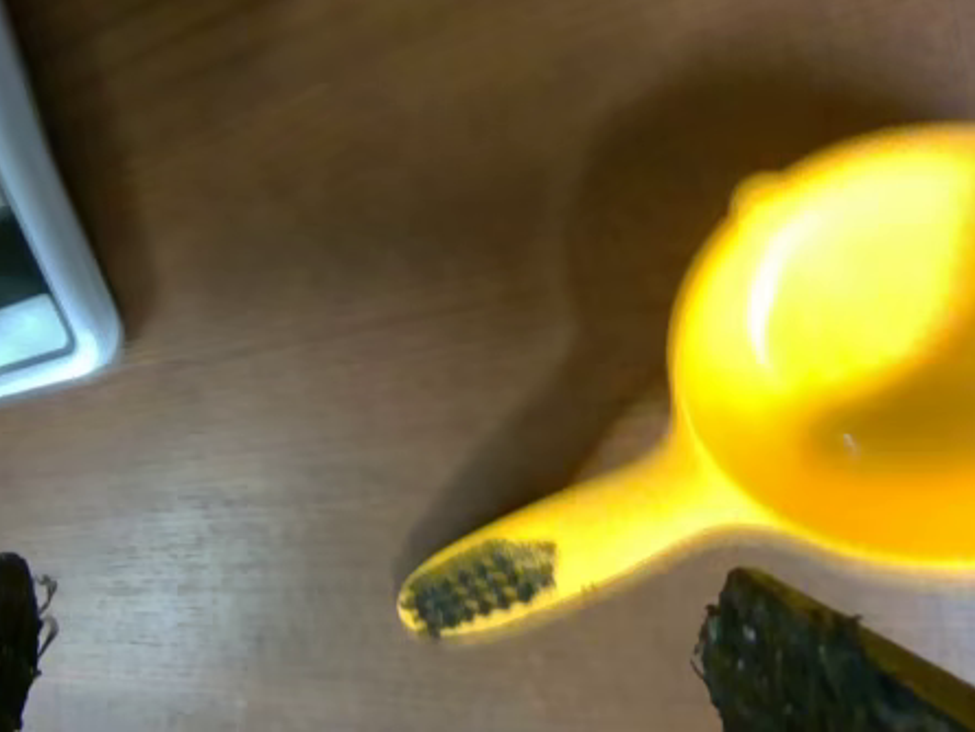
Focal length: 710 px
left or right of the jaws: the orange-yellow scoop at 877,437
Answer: right
